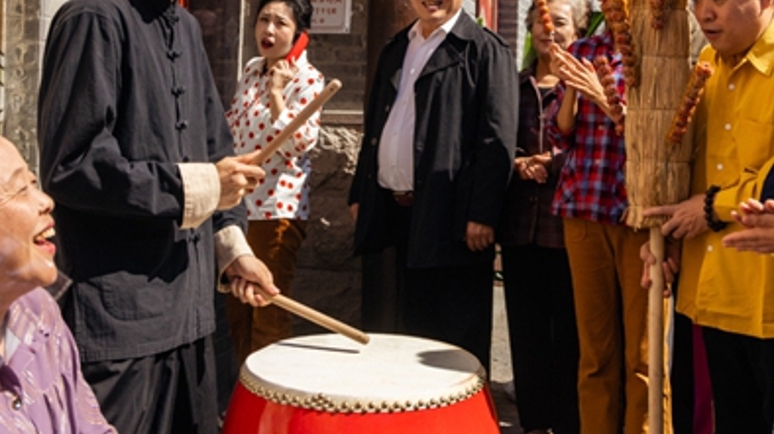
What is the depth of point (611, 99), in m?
3.164
